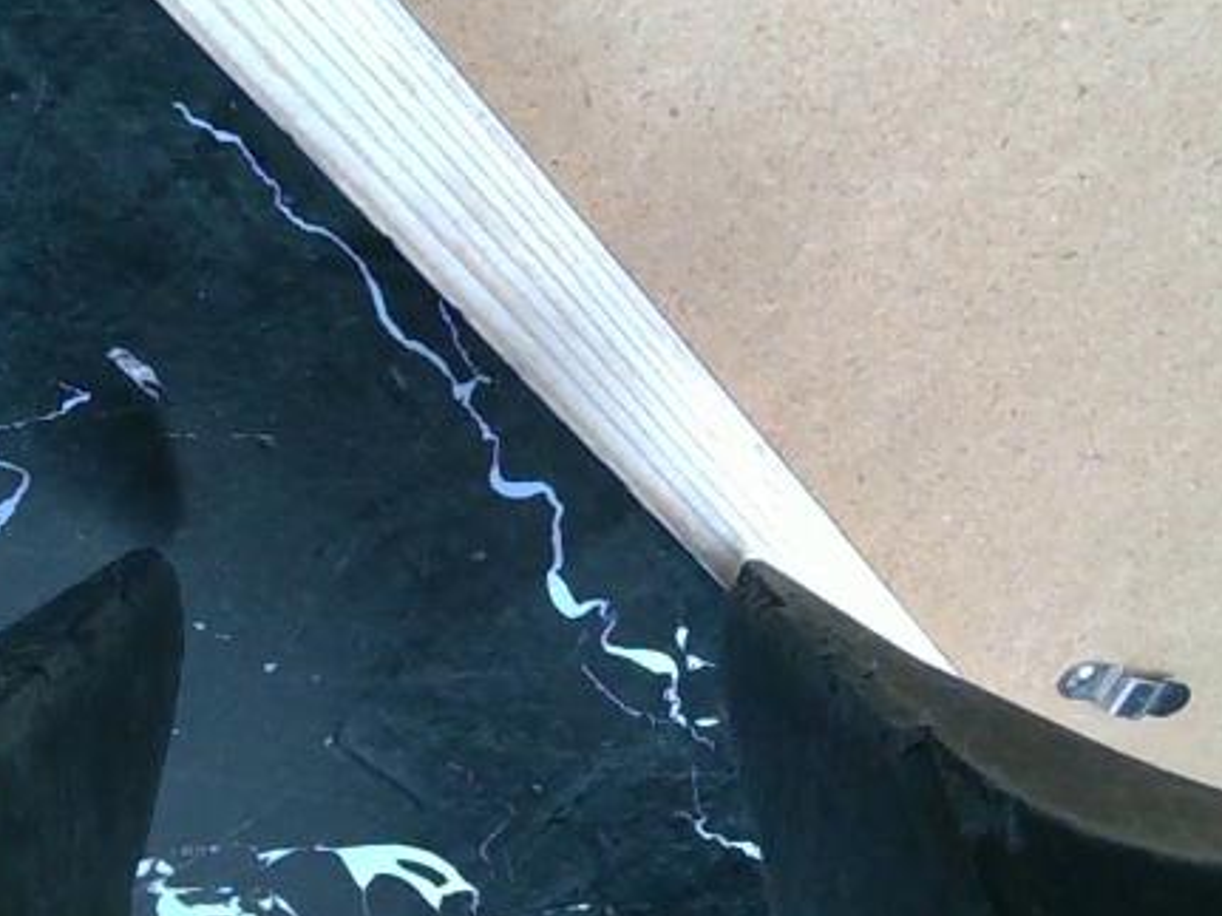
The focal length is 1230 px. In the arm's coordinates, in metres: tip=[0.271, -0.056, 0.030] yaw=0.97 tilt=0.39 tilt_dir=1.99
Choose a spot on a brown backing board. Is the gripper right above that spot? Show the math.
Brown backing board: at (1092, 92)
Going straight down, the gripper lands at: (425, 518)
Error right in the picture ≈ 0.076 m
Error up in the picture ≈ 0.053 m
Picture right, in the arm's axes = (cos(yaw), sin(yaw)) = (cos(0.97), sin(0.97)) = (0.565, 0.825)
Picture up, in the arm's axes = (-sin(yaw), cos(yaw)) = (-0.825, 0.565)
Move = error right * picture right + error up * picture up = 0.076 * (0.565, 0.825) + 0.053 * (-0.825, 0.565) = (-0.001, 0.093) m
Target = tip + move = (0.271, -0.056) + (-0.001, 0.093) = (0.270, 0.037) m
Length of the move = sqrt((-0.001)^2 + 0.093^2) = 0.093 m
Lined up (within 0.02 m)? 0.093 >= 0.02, so no
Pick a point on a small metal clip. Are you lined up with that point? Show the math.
Small metal clip: at (1127, 693)
Going straight down, the gripper lands at: (425, 518)
Error right in the picture ≈ 0.112 m
Error up in the picture ≈ -0.045 m
Picture right, in the arm's axes = (cos(yaw), sin(yaw)) = (cos(0.97), sin(0.97)) = (0.565, 0.825)
Picture up, in the arm's axes = (-sin(yaw), cos(yaw)) = (-0.825, 0.565)
Move = error right * picture right + error up * picture up = 0.112 * (0.565, 0.825) + (-0.045) * (-0.825, 0.565) = (0.100, 0.067) m
Target = tip + move = (0.271, -0.056) + (0.100, 0.067) = (0.371, 0.011) m
Length of the move = sqrt(0.100^2 + 0.067^2) = 0.120 m
Lined up (within 0.02 m)? 0.120 >= 0.02, so no
